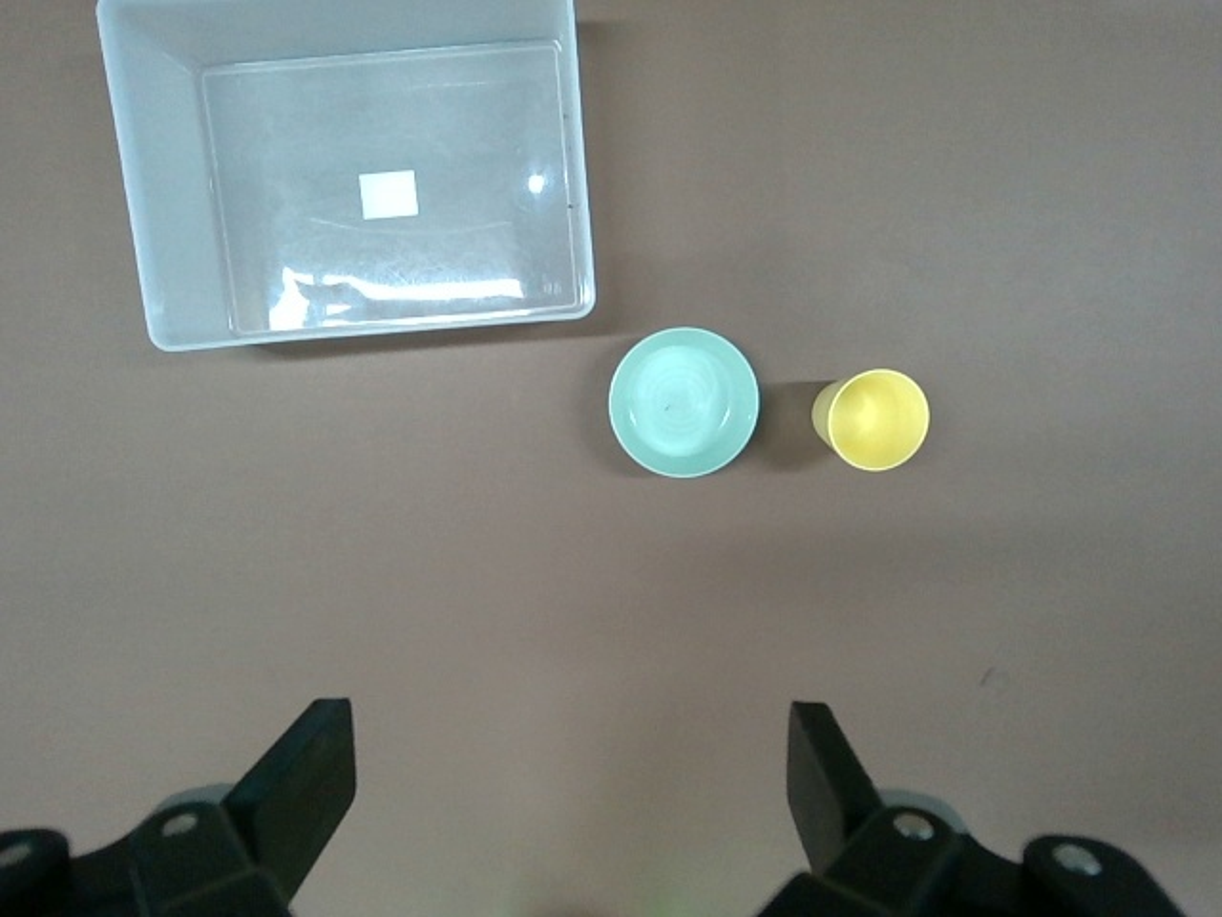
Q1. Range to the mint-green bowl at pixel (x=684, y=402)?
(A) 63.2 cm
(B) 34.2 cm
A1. A

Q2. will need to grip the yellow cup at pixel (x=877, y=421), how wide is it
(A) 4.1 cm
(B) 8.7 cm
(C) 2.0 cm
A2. B

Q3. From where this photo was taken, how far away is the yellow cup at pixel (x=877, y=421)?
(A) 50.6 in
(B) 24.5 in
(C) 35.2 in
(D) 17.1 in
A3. B

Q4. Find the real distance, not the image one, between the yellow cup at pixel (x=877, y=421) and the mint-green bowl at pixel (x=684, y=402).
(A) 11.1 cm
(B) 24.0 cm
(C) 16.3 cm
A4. C

